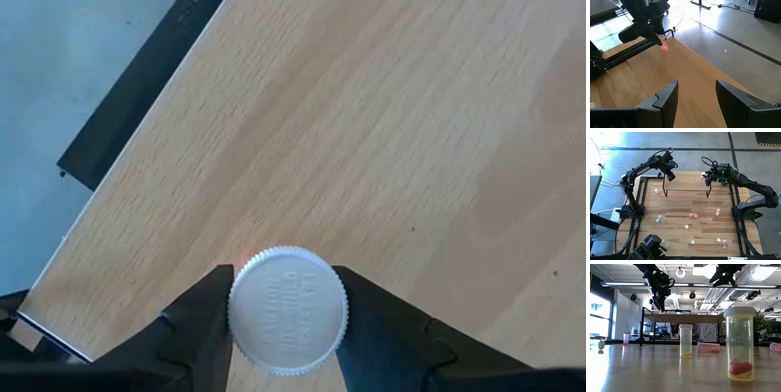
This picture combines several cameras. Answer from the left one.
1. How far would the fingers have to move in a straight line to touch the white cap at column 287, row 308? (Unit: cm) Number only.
2.7
